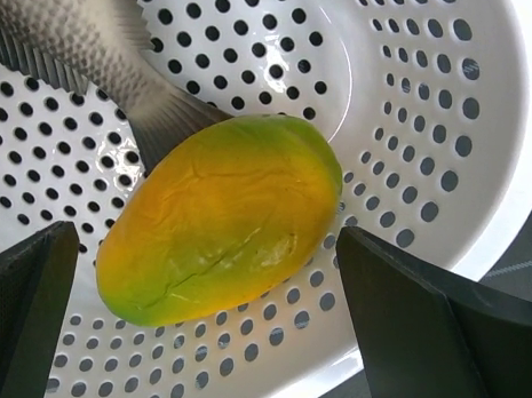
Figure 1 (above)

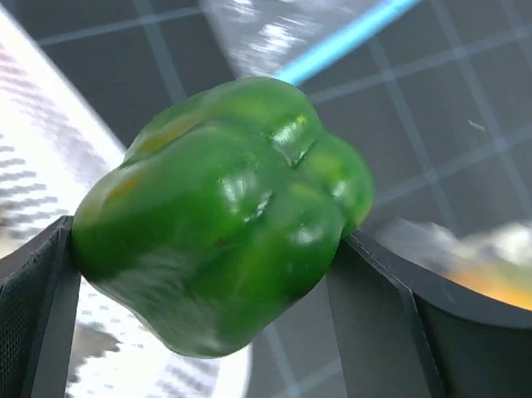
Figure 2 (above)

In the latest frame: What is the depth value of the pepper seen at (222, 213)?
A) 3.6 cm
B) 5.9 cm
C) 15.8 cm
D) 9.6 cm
D)
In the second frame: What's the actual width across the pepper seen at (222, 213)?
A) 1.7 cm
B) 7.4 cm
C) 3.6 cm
B)
